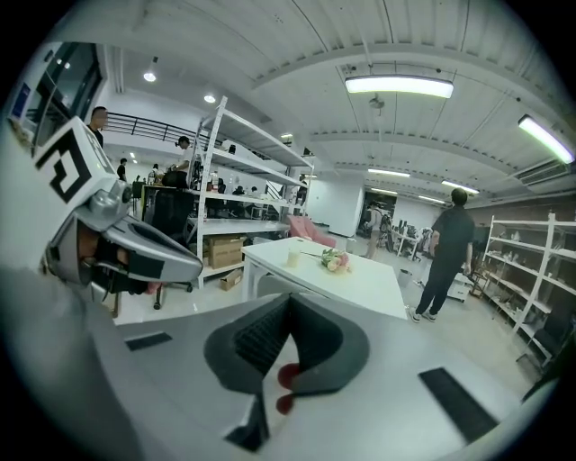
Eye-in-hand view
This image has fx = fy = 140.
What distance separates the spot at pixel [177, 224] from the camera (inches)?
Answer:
45 inches
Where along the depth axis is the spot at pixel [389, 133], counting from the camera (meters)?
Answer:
2.09 meters
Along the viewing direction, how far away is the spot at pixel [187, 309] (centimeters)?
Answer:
96 centimeters
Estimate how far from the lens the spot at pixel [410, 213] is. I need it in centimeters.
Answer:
416 centimeters
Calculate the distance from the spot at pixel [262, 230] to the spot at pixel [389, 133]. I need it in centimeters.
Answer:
316 centimeters
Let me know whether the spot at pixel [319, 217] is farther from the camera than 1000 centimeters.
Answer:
no
